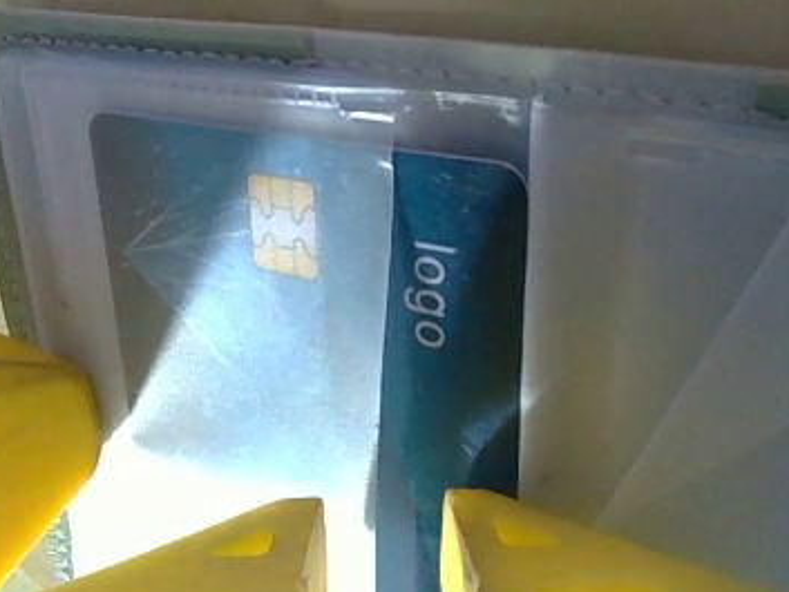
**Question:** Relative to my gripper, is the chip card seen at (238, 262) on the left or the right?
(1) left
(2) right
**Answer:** (1)

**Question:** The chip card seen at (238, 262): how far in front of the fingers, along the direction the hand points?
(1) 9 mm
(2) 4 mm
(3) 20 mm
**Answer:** (3)

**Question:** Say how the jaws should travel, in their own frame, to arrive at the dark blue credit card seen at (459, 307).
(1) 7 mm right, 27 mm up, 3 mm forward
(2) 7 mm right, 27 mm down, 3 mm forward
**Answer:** (1)

